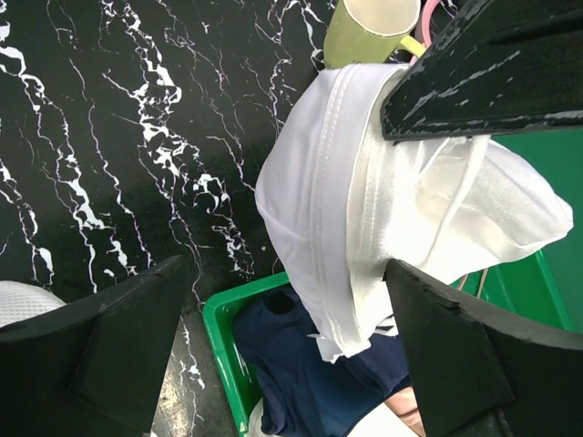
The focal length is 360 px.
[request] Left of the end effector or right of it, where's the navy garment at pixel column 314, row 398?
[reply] right
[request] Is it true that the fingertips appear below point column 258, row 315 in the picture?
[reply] no
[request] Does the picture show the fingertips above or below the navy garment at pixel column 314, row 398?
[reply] above
